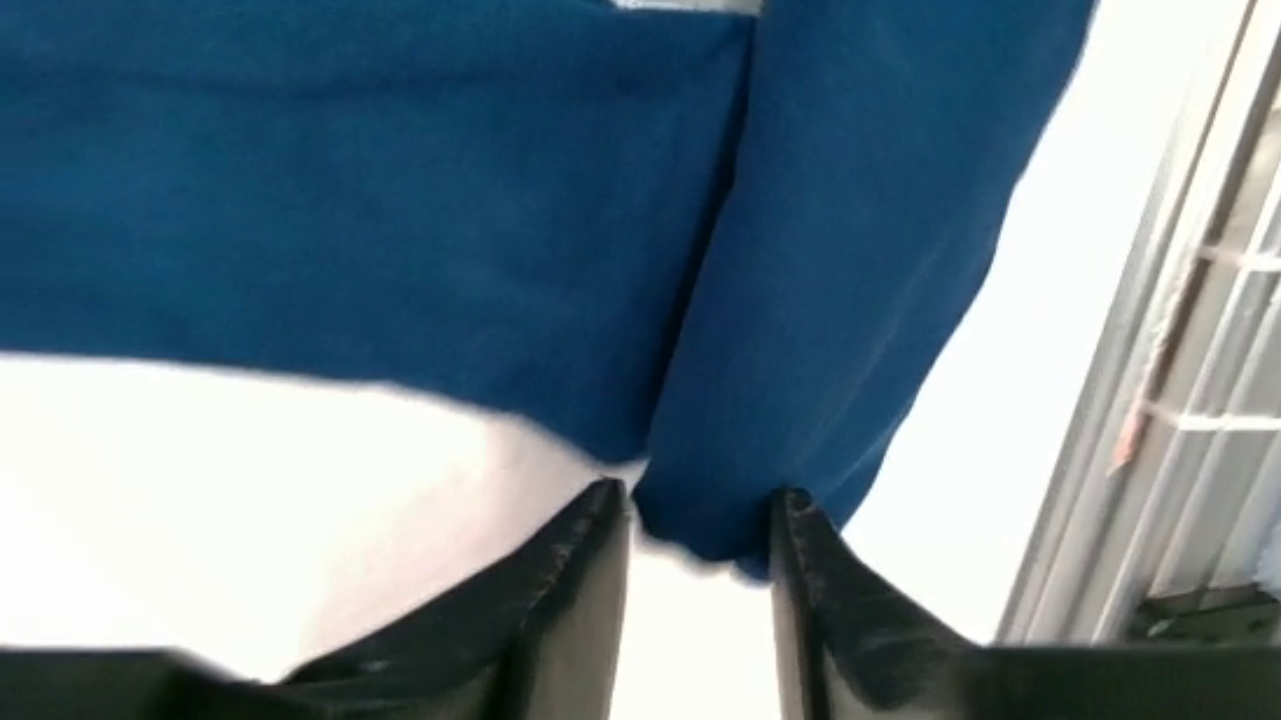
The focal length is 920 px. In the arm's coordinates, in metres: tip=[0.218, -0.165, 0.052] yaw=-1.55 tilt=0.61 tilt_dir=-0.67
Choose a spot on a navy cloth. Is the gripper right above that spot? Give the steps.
Navy cloth: pixel (330, 132)
Spot straight below the gripper: (665, 465)
Gap right in the image ≈ -0.046 m
Gap up in the image ≈ 0.058 m
Image right, in the arm's axes = (cos(yaw), sin(yaw)) = (cos(-1.55), sin(-1.55)) = (0.021, -1.000)
Image up, in the arm's axes = (-sin(yaw), cos(yaw)) = (1.000, 0.021)
Move = gap right * image right + gap up * image up = -0.046 * (0.021, -1.000) + 0.058 * (1.000, 0.021) = (0.057, 0.047) m
Target = tip + move = (0.218, -0.165) + (0.057, 0.047) = (0.275, -0.118) m
Length of the move = sqrt(0.057^2 + 0.047^2) = 0.074 m
Lined up (within 0.02 m)? 0.074 >= 0.02, so no
